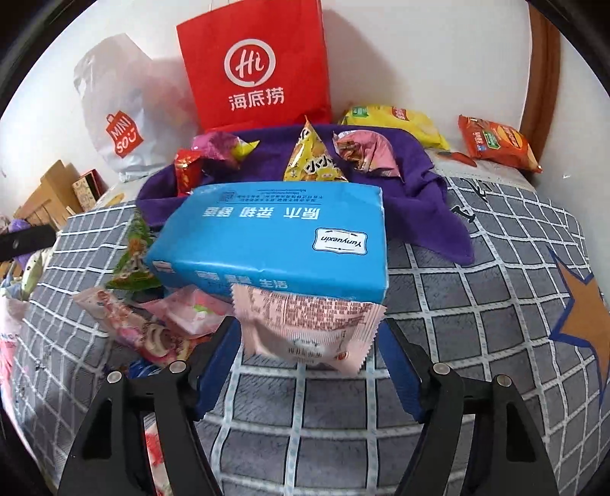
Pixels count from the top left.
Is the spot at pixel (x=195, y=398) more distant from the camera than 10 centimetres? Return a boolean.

False

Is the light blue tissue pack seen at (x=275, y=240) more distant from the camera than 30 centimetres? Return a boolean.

False

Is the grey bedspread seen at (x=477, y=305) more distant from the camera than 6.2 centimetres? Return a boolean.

True

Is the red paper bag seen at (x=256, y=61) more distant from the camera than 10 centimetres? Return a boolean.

True

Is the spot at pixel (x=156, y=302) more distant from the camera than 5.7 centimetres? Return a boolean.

True

